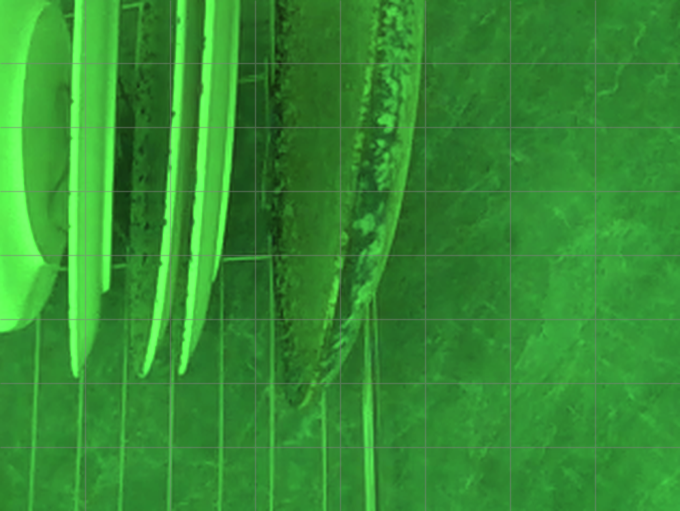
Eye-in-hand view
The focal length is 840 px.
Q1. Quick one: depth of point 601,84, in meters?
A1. 0.469

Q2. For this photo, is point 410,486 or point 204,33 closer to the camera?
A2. point 204,33

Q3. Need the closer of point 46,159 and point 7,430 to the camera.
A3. point 46,159

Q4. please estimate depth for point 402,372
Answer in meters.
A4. 0.467

